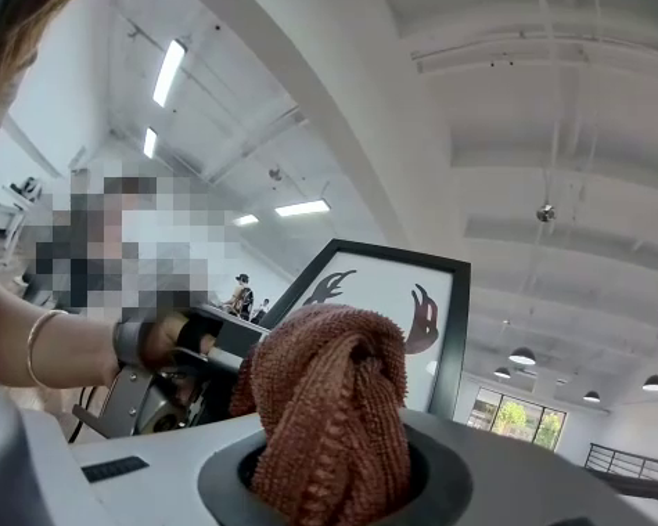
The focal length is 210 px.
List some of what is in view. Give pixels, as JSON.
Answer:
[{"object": "cloth", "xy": [333, 411]}]

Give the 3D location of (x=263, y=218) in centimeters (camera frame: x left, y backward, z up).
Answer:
(201.6, -644.4, 142.8)

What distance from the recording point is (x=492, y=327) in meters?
4.967

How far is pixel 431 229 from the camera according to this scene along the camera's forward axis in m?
2.160

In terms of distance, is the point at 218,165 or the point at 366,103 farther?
the point at 218,165

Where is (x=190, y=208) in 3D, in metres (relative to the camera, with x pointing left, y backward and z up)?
(4.192, -5.811, 1.773)

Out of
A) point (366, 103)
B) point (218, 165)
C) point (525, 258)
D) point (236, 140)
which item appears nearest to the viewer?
point (366, 103)

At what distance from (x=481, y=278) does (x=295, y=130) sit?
184.49 inches

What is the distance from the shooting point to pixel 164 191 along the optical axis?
5.214m

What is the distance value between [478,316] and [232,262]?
7.980 m

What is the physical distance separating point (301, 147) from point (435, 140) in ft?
7.541

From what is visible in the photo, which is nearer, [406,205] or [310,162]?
[406,205]

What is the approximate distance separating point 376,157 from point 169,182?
6514 millimetres

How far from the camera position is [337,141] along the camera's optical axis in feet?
4.016

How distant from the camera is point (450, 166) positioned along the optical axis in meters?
2.425

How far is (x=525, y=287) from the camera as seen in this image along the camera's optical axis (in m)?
3.347

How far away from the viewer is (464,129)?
2.041 metres

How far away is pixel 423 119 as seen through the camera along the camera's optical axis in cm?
174.2
